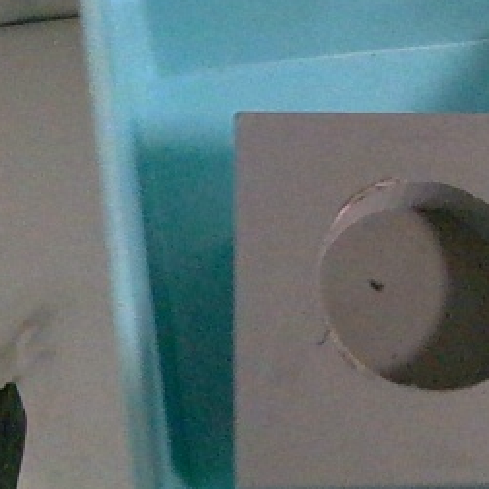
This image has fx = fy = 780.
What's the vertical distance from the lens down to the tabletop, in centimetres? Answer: It's 25 cm up.
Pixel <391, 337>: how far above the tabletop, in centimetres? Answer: Its height is 8 cm.
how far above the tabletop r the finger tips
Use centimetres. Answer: I'd estimate 15 cm.
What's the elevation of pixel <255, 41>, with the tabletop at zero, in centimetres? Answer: It's 2 cm up.
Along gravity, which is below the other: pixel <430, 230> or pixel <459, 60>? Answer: It's pixel <459, 60>.
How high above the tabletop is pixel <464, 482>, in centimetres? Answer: Its height is 8 cm.
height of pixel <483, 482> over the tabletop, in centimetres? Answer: It's 8 cm up.
